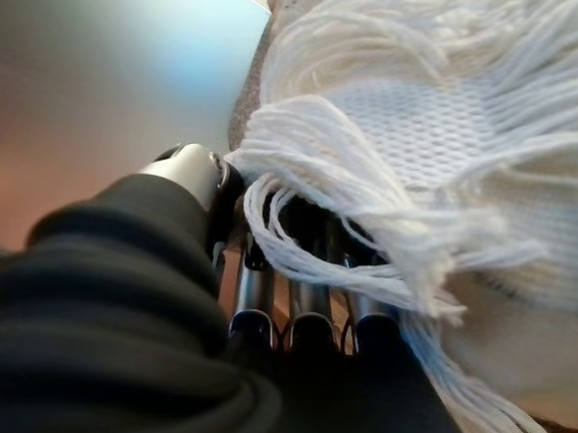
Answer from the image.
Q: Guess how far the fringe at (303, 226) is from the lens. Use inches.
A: 3.8 inches
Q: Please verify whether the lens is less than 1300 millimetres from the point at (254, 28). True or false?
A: true
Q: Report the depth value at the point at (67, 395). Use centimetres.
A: 3.9 centimetres
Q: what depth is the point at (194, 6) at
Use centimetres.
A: 54.1 centimetres
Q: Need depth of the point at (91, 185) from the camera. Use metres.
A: 0.616 metres
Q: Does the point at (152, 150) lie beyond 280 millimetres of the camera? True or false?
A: true
